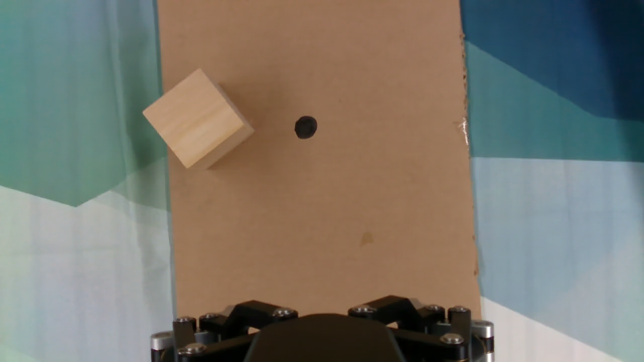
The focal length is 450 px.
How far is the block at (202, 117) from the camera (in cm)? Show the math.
Physical size ≈ 6.2 cm
Edges: (168, 145), (228, 98)
Size in the image = sqrt((228 - 168)^2 + (145 - 98)^2) = 76 px
Depth = focal length * physical size / size in the image = 450 * 6.2 / 76 = 36.7 cm
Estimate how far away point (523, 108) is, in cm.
43.7
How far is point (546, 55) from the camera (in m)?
0.437
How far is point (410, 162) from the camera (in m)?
0.431
